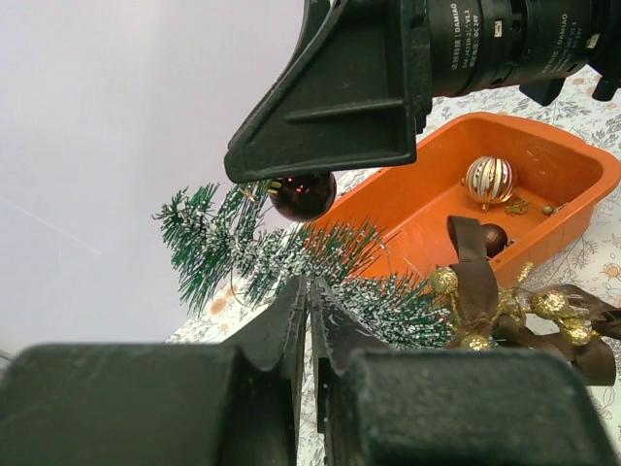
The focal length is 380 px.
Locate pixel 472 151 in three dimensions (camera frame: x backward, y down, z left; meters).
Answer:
(-0.642, -0.145, -0.273)

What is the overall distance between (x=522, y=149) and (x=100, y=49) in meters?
0.638

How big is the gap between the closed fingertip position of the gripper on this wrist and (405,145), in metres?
0.069

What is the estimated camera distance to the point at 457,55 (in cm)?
18.4

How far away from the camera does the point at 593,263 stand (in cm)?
46.8

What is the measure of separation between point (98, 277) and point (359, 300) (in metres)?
0.648

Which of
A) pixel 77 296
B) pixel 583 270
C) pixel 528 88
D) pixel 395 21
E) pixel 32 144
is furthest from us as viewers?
pixel 77 296

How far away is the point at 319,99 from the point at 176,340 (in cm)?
72.8

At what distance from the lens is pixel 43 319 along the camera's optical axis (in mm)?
645

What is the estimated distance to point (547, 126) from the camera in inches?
20.07

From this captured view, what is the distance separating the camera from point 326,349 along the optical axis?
0.079 metres

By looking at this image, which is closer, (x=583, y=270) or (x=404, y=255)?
(x=583, y=270)

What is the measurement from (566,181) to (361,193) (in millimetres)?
286

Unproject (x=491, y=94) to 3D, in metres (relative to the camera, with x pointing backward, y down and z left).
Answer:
(-0.809, -0.306, -0.387)

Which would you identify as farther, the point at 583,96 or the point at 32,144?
the point at 583,96

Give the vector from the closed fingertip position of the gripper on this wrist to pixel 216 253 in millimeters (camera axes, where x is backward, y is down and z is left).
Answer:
(-18, -12, 40)

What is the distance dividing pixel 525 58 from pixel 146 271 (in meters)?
0.688

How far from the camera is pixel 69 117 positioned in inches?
22.18

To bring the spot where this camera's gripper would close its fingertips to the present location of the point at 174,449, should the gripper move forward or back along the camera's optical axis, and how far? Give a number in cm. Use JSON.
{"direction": "back", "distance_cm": 11.7}

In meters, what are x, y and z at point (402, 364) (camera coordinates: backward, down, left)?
(-0.035, 0.012, -0.008)

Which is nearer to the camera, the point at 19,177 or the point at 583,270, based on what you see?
the point at 583,270

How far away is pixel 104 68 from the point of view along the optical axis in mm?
564

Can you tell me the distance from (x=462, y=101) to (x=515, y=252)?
0.553m

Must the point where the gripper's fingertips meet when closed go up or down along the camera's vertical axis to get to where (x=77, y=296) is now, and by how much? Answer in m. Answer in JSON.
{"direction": "down", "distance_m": 0.086}

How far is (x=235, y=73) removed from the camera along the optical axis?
670 mm

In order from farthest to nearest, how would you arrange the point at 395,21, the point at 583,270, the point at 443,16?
the point at 583,270, the point at 443,16, the point at 395,21

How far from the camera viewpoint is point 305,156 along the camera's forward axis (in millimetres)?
160
